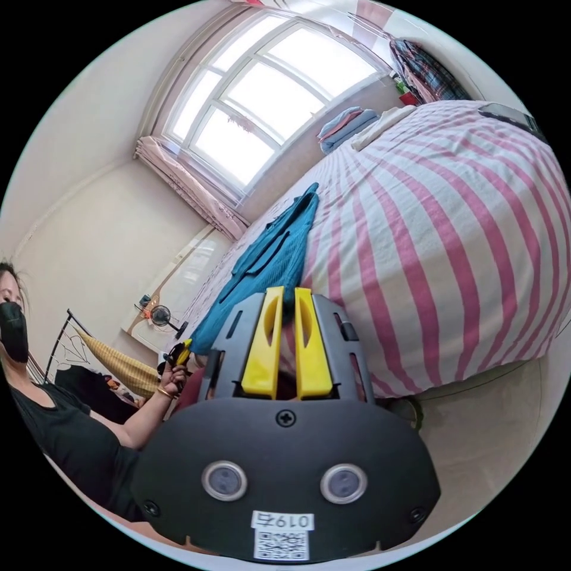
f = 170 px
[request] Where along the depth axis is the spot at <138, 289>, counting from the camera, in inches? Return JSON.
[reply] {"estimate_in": 66.2}
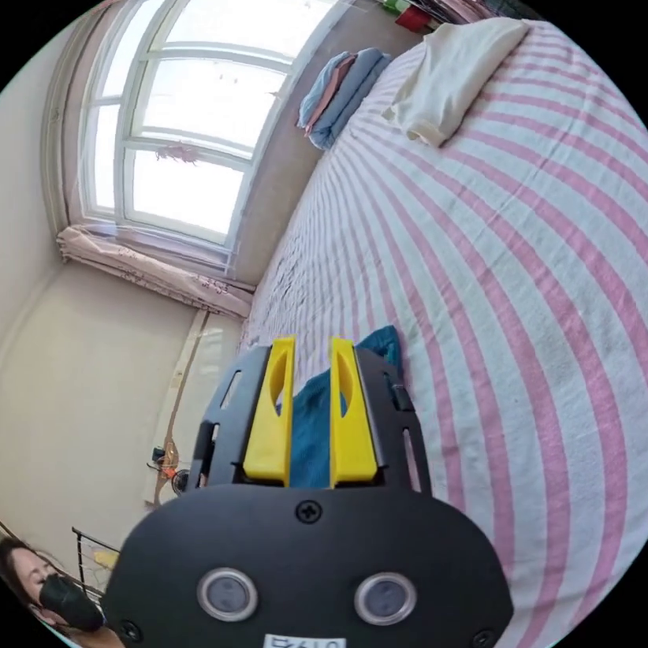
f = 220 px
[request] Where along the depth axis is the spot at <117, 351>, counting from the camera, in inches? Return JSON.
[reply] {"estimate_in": 68.1}
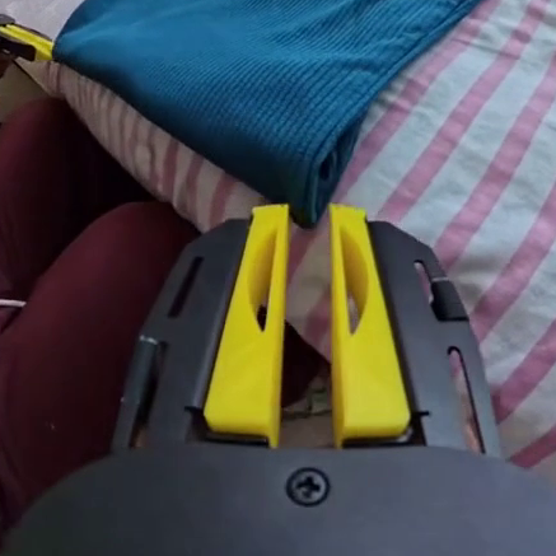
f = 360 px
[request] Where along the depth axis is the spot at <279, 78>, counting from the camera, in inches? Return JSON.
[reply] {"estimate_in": 9.4}
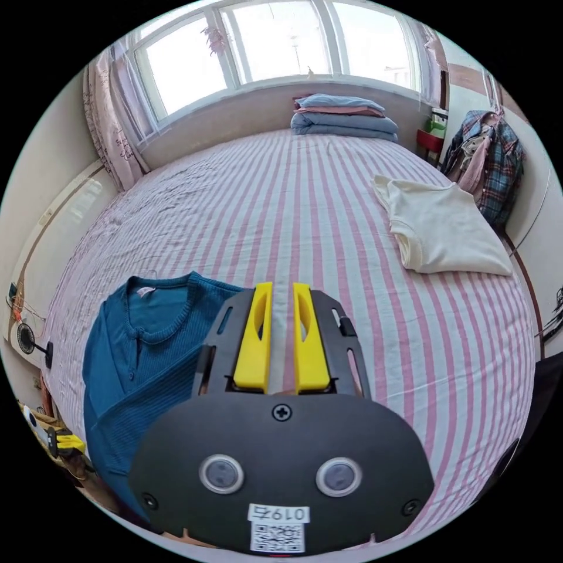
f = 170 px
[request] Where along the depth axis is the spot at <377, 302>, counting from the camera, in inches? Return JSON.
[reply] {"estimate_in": 9.0}
